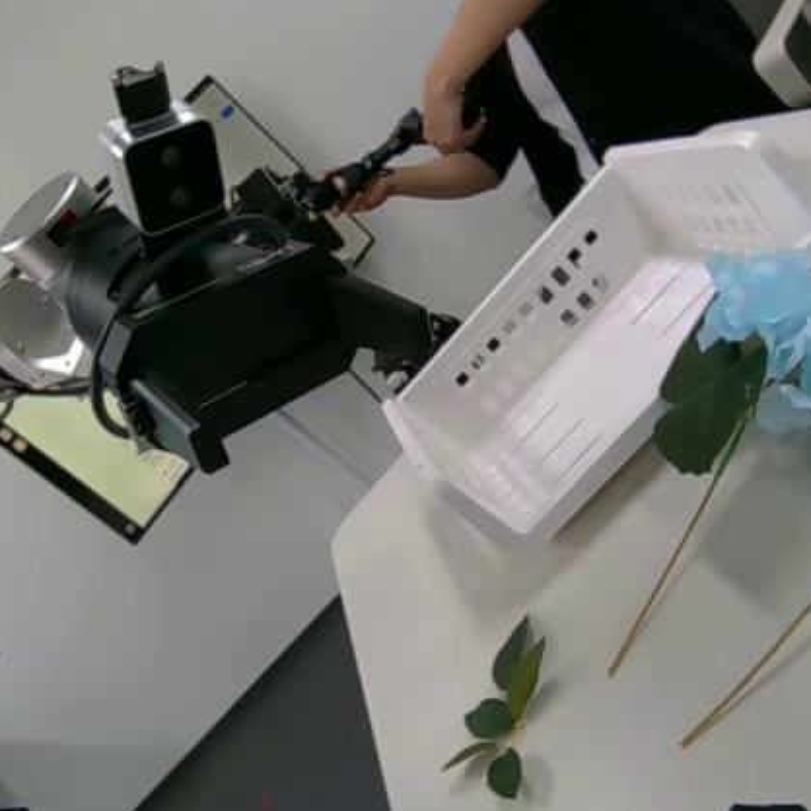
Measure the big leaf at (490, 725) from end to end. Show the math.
True size ≈ 2.7 cm
Edge pixels: (480, 704), (497, 737)
Size in pixels = sqrt((497 - 480)^2 + (737 - 704)^2) = 37 px
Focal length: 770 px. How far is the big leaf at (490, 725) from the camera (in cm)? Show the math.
Distance from the camera = focal length * true size / size in pixels = 770 * 2.7 / 37 = 56.2 cm
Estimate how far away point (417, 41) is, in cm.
219.1
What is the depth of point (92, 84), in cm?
203.7
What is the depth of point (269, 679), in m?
2.74
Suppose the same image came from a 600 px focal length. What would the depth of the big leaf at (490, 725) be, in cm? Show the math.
Distance from the camera = focal length * true size / size in pixels = 600 * 2.7 / 37 = 43.8 cm
